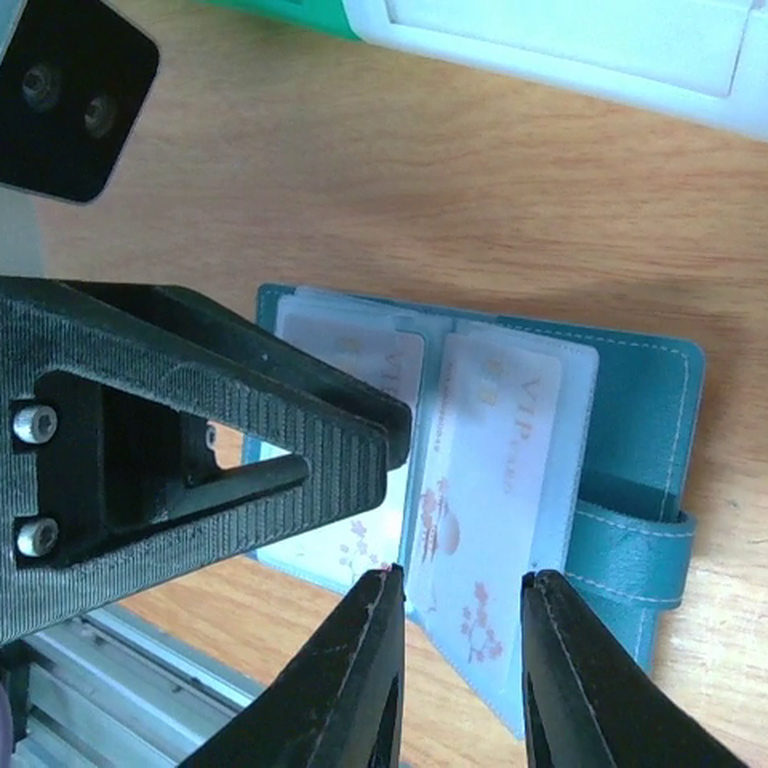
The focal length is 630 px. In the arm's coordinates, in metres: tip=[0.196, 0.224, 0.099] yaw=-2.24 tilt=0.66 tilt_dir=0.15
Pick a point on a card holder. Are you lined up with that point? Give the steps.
Card holder: at (628, 540)
Spot straight below the gripper: (595, 516)
Offset right in the image ≈ 0.008 m
Offset up in the image ≈ -0.005 m
Image right, in the arm's axes = (cos(yaw), sin(yaw)) = (cos(-2.24), sin(-2.24)) = (-0.620, -0.784)
Image up, in the arm's axes = (-sin(yaw), cos(yaw)) = (0.784, -0.620)
Move = offset right × image right + offset up × image up = 0.008 × (-0.620, -0.784) + (-0.005) × (0.784, -0.620) = (-0.009, -0.003) m
New position = tip + move = (0.196, 0.224) + (-0.009, -0.003) = (0.187, 0.221) m
Distance to move = √((-0.009)² + (-0.003)²) = 0.009 m
Lined up (within 0.02 m)? 0.009 < 0.02, so yes
